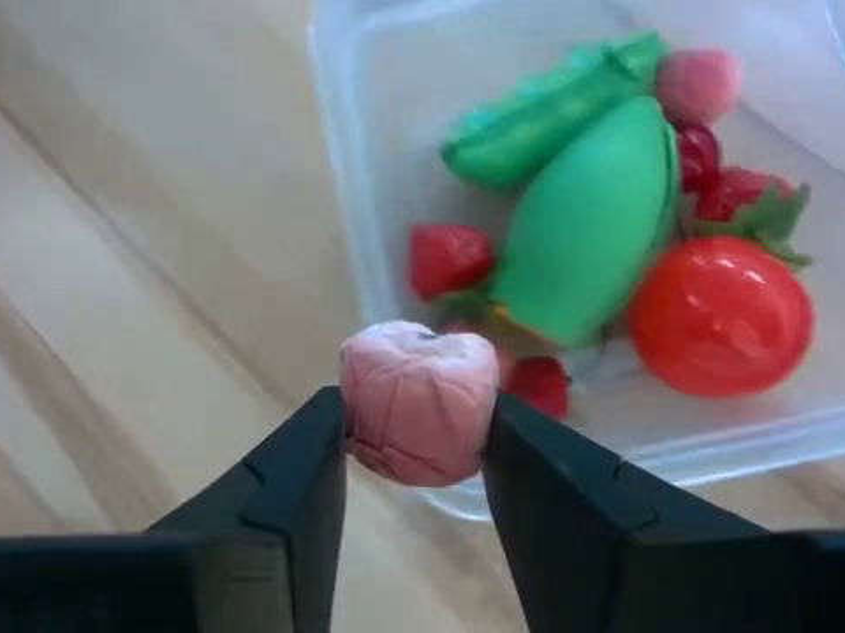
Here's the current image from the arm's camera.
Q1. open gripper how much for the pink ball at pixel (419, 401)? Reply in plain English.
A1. Around 25mm, I'd say.

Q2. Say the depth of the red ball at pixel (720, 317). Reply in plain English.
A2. Roughly 181mm.

